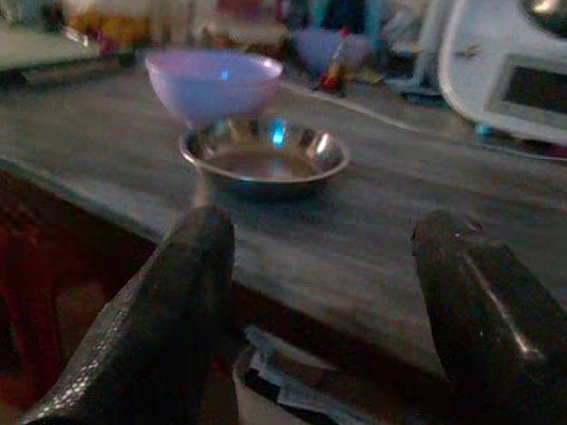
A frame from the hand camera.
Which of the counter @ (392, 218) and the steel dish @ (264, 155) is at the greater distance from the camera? The steel dish sits farther back.
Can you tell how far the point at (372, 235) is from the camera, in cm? That's 26.1 cm.
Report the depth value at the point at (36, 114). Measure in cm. That's 39.7 cm.
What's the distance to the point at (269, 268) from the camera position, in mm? 224 mm or so.
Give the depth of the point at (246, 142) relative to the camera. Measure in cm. Estimated at 34.8 cm.
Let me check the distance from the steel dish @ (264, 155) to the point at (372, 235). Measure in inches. The distance is about 4.8 in.
